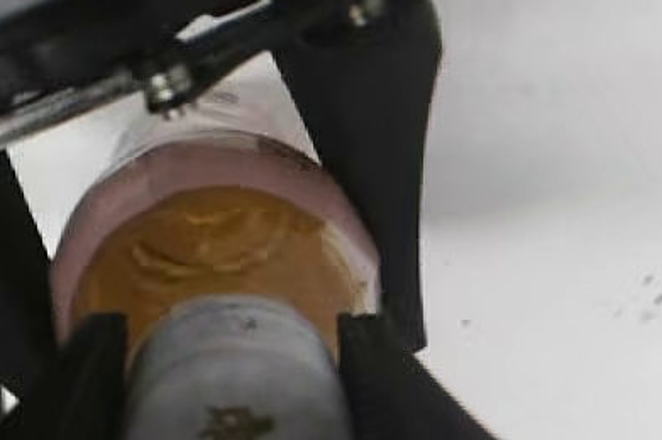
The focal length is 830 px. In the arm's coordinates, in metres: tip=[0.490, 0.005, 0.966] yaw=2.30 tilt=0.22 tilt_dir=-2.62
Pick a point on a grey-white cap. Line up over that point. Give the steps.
Grey-white cap: pixel (239, 430)
Spot straight below the gripper: (236, 381)
Offset right in the picture ≈ -0.001 m
Offset up in the picture ≈ 0.003 m
Picture right, in the arm's axes = (cos(yaw), sin(yaw)) = (cos(2.30), sin(2.30)) = (-0.666, 0.746)
Picture up, in the arm's axes = (-sin(yaw), cos(yaw)) = (-0.746, -0.666)
Move = offset right × picture right + offset up × picture up = -0.001 × (-0.666, 0.746) + 0.003 × (-0.746, -0.666) = (-0.002, -0.003) m
Target = tip + move = (0.490, 0.005) + (-0.002, -0.003) = (0.488, 0.002) m
Length of the move = √((-0.002)² + (-0.003)²) = 0.004 m
Already lined up (within 0.02 m)? 0.004 < 0.02, so yes
